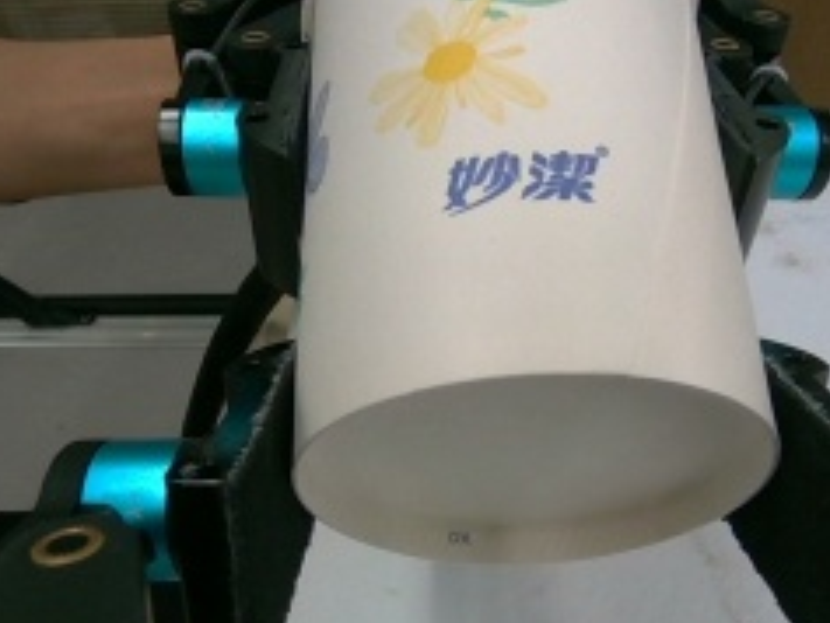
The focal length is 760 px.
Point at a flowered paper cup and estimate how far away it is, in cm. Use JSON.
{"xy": [537, 418], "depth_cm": 6.8}
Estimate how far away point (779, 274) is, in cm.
36.7
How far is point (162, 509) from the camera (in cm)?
7.2
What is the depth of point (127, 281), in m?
1.599
